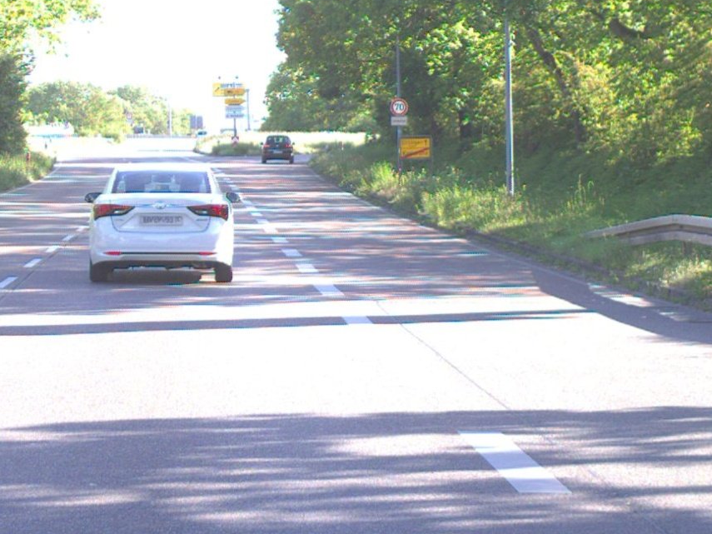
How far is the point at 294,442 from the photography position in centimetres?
1589

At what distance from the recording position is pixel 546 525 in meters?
12.4

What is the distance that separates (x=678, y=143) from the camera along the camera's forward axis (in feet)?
194

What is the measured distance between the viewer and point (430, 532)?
12.1 metres

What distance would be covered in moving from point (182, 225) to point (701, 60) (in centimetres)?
2103

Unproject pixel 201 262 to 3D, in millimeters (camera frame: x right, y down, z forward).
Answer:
(-1833, -56, 33773)

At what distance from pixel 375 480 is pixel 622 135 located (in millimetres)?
51734

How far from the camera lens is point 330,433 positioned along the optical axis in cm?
1655

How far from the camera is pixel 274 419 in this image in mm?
17452

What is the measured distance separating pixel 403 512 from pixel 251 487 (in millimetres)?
1110

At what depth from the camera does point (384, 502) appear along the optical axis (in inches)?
516

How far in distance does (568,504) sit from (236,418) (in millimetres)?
4543

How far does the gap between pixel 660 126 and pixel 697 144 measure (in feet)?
9.66

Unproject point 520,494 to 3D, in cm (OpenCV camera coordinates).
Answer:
(78, 107, 1358)

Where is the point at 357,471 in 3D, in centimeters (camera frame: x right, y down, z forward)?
(1, 102, 1439)

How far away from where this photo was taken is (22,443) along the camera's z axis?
15621 millimetres

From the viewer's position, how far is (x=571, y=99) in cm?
7598

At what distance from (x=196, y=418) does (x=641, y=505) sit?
467 centimetres
